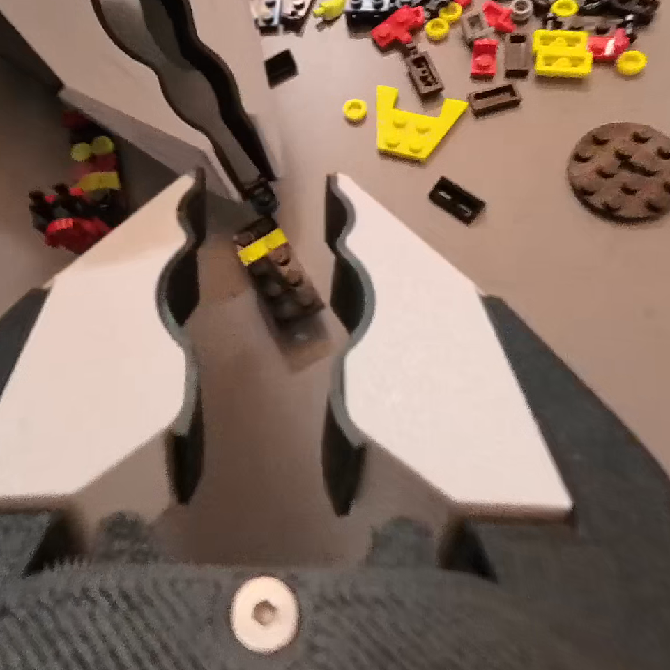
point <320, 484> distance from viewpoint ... 0.174 m
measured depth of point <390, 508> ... 0.078 m
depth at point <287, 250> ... 0.173 m
